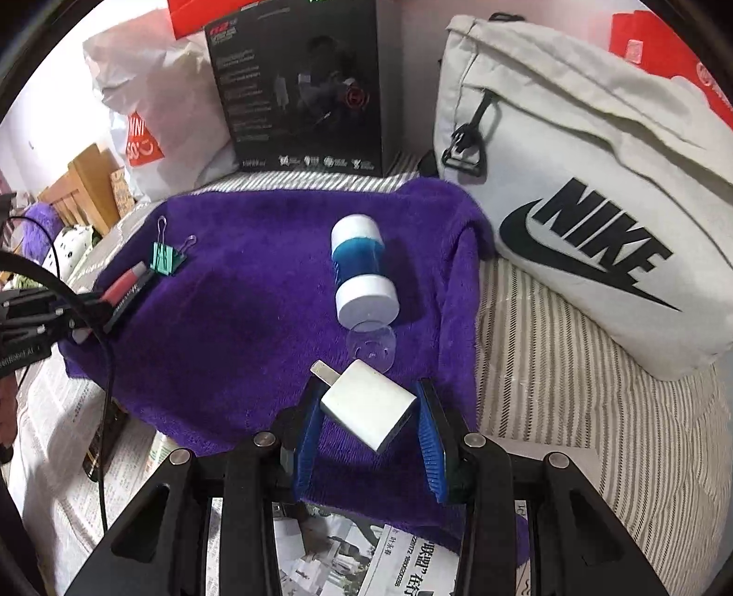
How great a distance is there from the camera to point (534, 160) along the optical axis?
14.4cm

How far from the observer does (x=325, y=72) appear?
0.221m

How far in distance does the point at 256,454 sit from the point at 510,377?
5.87 inches

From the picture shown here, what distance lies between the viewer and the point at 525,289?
19.8 centimetres

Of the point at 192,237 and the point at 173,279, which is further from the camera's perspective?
the point at 192,237

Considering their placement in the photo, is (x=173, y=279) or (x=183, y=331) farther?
(x=173, y=279)

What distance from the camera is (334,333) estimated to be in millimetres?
178

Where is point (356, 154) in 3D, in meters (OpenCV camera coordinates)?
(-0.012, -0.161, 0.294)

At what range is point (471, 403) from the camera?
11.4 cm

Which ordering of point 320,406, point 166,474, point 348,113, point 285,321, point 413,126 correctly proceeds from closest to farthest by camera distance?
point 166,474 → point 320,406 → point 285,321 → point 348,113 → point 413,126

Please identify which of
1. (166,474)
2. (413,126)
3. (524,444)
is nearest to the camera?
(166,474)

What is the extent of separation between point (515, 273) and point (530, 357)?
7.5cm

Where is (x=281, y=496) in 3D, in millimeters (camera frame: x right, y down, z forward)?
(-24, 54, 62)

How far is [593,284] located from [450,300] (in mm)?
104

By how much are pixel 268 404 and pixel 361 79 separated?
28.7 centimetres

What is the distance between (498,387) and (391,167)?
10.97 inches

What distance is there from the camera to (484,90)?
5.81 inches

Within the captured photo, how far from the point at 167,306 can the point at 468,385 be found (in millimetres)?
236

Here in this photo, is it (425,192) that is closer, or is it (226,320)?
(226,320)

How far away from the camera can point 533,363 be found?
160mm

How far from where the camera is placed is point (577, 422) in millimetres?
130

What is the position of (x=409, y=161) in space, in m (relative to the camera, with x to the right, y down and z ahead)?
(0.054, -0.177, 0.339)

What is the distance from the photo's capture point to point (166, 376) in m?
0.163
